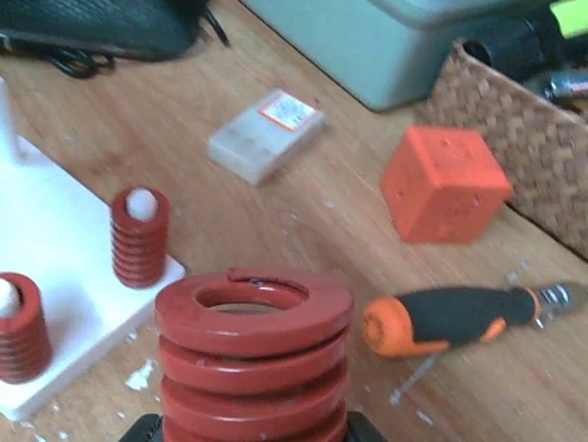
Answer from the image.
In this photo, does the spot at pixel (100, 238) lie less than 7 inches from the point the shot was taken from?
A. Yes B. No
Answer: B. No
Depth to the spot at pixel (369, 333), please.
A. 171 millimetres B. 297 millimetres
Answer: B. 297 millimetres
